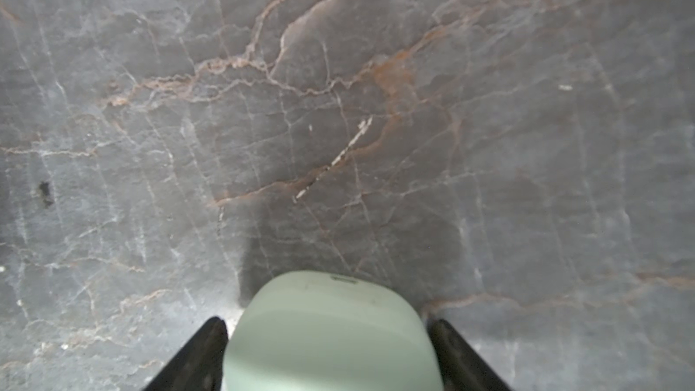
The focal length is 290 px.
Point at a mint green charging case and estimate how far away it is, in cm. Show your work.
Location: (330, 360)
Endpoints: (226, 349), (433, 349)
Size in the image = 433 - 226 = 207 px
Real size ≈ 5.4 cm
Distance from the camera = focal length * real size / size in the image = 290 * 5.4 / 207 = 7.6 cm
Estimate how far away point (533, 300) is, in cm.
9.2
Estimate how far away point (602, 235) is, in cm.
8.7
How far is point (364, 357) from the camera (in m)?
0.073
